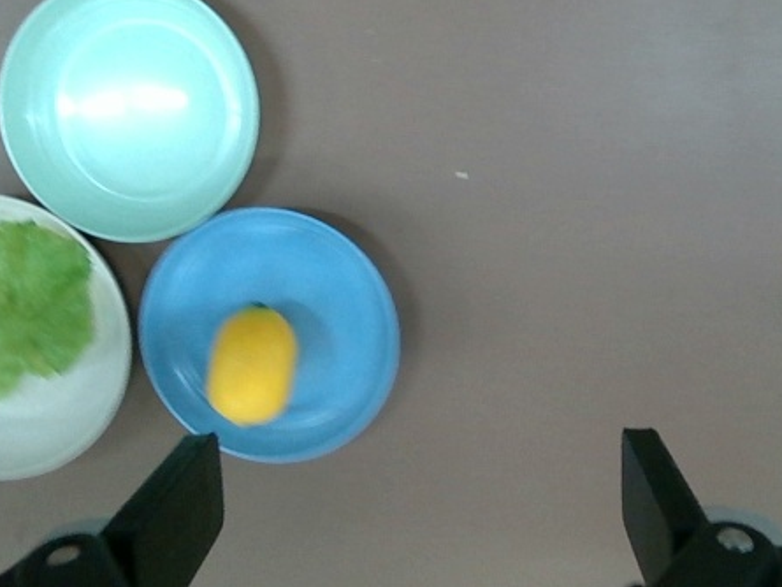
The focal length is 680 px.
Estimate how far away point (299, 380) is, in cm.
53.0
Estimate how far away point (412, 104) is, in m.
0.51
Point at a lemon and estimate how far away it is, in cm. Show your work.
Location: (252, 364)
Edges: (241, 426), (263, 307)
Apparent span = √((263 - 241)² + (426 - 307)²) = 121 px
Actual span ≈ 8.5 cm
Depth = focal length × actual span / apparent span = 680 × 8.5 / 121 = 47.8 cm
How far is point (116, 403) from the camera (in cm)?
51.6
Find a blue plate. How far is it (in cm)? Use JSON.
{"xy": [348, 317], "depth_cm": 52.2}
